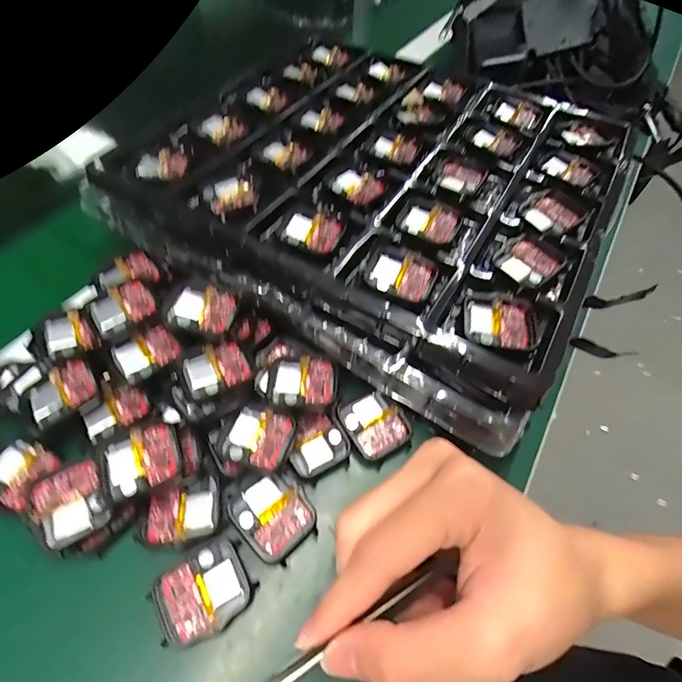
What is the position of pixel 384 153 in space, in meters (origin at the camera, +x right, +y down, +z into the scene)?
(0.035, -0.151, 0.335)

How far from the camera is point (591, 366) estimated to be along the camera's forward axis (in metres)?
1.127

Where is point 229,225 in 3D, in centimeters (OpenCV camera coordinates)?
(-7.2, -7.5, 26.9)

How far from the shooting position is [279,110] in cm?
36.6

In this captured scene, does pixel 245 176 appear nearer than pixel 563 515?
Yes

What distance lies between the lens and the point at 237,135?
1.112 ft

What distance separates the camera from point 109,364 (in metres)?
0.251

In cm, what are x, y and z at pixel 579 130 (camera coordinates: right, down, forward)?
(21.1, -18.6, 36.9)

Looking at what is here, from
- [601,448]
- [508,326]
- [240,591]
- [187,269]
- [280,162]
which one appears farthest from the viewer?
[601,448]

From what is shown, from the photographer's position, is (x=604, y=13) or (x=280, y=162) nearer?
(x=280, y=162)

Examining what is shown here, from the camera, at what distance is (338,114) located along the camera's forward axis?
0.363 metres

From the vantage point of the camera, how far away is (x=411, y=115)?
369 millimetres

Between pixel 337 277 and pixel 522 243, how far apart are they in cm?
13.0

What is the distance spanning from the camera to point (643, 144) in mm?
521

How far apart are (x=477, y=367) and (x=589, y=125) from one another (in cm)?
29.2

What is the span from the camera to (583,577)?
17.7cm

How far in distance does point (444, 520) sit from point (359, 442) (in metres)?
0.098

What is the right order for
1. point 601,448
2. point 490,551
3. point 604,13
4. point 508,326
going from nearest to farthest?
point 490,551 < point 508,326 < point 604,13 < point 601,448

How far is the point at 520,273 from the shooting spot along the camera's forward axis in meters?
0.273

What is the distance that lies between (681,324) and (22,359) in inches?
53.24

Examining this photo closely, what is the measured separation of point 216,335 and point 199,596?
13.9cm

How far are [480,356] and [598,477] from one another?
1.128m

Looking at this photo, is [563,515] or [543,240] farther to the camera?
[563,515]
